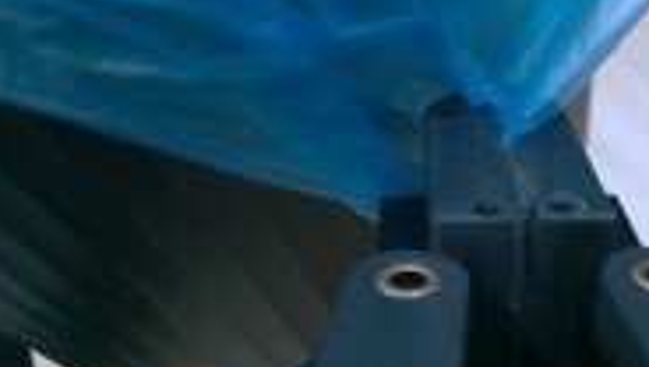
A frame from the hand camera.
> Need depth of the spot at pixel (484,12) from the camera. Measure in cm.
10
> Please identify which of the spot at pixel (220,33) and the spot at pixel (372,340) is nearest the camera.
spot at pixel (372,340)
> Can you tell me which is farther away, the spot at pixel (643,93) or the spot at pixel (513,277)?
spot at pixel (643,93)
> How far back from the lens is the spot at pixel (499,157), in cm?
9
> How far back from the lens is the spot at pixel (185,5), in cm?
9
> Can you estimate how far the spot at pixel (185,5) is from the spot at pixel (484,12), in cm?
4
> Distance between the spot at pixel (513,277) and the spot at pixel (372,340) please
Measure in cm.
2
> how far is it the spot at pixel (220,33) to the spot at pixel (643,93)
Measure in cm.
31
